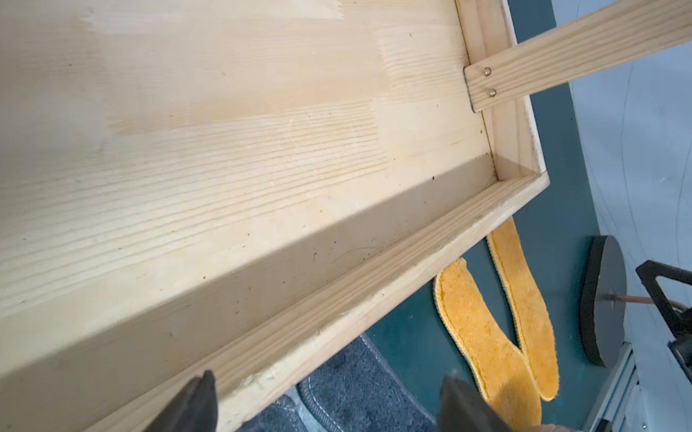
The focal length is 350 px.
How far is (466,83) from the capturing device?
385mm

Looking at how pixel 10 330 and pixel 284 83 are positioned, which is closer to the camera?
pixel 10 330

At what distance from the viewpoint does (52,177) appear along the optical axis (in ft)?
0.478

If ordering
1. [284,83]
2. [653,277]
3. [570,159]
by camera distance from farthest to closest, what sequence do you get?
1. [570,159]
2. [653,277]
3. [284,83]

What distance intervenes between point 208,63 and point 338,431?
23.3 centimetres

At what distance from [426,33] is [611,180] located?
511 millimetres

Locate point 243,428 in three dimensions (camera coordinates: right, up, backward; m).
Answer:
(-0.057, -0.110, -0.194)

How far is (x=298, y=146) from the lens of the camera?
232 mm

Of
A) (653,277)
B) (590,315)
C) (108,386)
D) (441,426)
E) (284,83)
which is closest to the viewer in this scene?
(441,426)

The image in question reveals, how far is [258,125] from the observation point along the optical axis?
214 millimetres

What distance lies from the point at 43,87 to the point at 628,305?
0.872m

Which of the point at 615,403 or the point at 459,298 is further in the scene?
the point at 615,403

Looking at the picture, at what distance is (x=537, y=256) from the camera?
0.469m

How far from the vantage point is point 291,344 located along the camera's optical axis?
0.171 meters

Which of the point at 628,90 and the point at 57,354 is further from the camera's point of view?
the point at 628,90

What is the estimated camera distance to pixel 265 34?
22.2cm

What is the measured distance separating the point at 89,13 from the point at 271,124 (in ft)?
0.339

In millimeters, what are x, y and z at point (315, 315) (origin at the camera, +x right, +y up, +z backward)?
(-18, -51, -195)

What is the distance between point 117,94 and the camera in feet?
0.539

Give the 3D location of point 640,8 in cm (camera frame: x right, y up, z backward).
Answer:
(22.5, 15.0, -27.4)

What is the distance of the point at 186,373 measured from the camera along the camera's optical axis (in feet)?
0.564

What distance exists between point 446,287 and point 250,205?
0.201 m

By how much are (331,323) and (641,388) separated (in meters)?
0.805
